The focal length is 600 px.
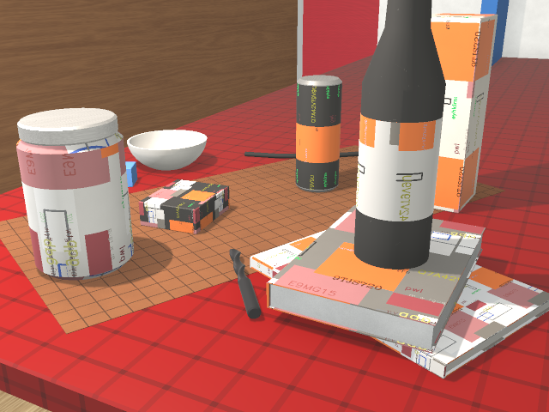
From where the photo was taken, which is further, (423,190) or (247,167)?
(247,167)

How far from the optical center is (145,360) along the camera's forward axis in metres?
0.41

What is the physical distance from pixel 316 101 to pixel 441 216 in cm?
18.9

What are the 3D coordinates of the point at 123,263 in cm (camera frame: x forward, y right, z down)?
(53.3, -13.6, 5.2)

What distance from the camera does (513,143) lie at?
934 millimetres

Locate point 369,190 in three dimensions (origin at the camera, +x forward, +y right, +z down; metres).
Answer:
(0.452, 0.071, -0.012)

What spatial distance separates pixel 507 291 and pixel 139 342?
0.942 feet

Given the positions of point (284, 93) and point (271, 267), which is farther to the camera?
point (284, 93)

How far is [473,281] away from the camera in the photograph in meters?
0.49

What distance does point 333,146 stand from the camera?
2.321ft

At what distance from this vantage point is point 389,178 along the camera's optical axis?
0.44 meters

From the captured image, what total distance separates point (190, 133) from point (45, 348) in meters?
0.49

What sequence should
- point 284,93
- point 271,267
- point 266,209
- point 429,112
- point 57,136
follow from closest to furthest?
point 429,112 → point 57,136 → point 271,267 → point 266,209 → point 284,93

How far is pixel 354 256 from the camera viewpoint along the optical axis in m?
0.49

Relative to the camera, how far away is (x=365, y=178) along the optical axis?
1.485 feet

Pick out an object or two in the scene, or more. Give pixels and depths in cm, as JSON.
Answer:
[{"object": "book", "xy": [377, 291], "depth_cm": 43.1}, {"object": "can", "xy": [318, 132], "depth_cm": 69.5}, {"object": "jar", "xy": [75, 191], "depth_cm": 48.2}]

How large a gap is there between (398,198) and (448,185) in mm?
236

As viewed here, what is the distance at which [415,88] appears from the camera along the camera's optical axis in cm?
41.4
